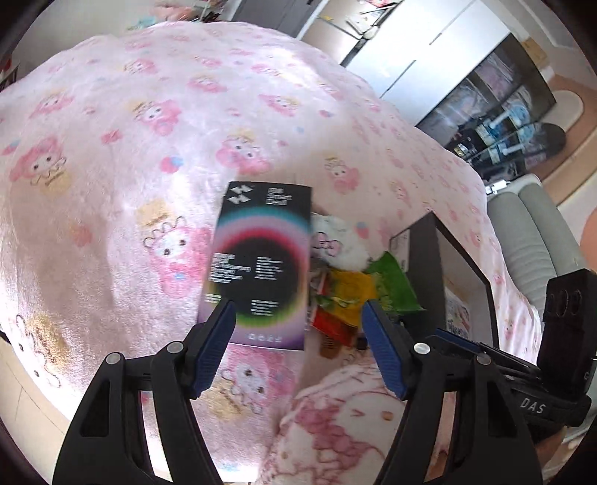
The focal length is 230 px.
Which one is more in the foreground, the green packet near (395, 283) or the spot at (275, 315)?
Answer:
The spot at (275, 315)
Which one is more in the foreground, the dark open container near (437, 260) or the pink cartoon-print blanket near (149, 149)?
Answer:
The pink cartoon-print blanket
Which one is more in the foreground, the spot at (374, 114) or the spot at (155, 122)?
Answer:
The spot at (155, 122)
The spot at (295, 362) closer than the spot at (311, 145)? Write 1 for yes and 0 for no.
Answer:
1
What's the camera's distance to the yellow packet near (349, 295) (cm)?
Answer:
24.9 cm
